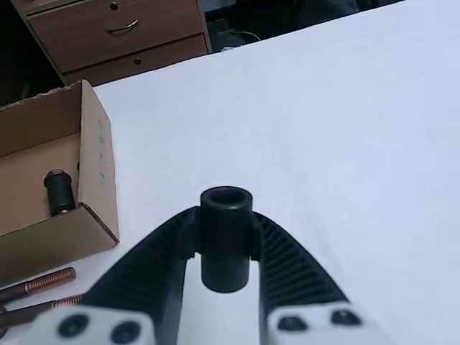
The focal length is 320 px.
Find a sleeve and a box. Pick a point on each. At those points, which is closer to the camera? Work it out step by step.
Sleeve: pixel (226, 248), depth ≈ 12.1 cm
Box: pixel (90, 154), depth ≈ 22.3 cm
Comparison: 12.1 < 22.3
Closer to the camera: sleeve
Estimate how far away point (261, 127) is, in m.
0.273
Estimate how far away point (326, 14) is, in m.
1.289
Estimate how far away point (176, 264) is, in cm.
9.9
